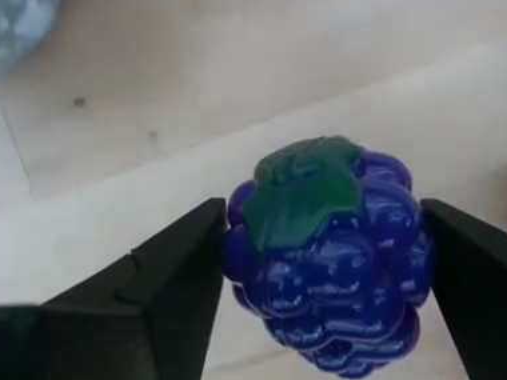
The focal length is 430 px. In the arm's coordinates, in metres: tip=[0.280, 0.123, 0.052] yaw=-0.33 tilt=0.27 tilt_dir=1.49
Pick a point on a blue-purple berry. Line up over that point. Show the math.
Blue-purple berry: at (324, 256)
Spot straight below the gripper: (328, 222)
Offset right in the picture: about -0.002 m
Offset up in the picture: about 0.002 m
Picture right, in the arm's axes = (cos(yaw), sin(yaw)) = (cos(-0.33), sin(-0.33)) = (0.946, -0.324)
Picture up, in the arm's axes = (-sin(yaw), cos(yaw)) = (0.324, 0.946)
Move = offset right * picture right + offset up * picture up = -0.002 * (0.946, -0.324) + 0.002 * (0.324, 0.946) = (-0.001, 0.003) m
New position = tip + move = (0.280, 0.123) + (-0.001, 0.003) = (0.279, 0.126) m
Distance to move = sqrt((-0.001)^2 + 0.003^2) = 0.003 m
Lined up before moving (within 0.02 m)? 0.003 < 0.02, so yes
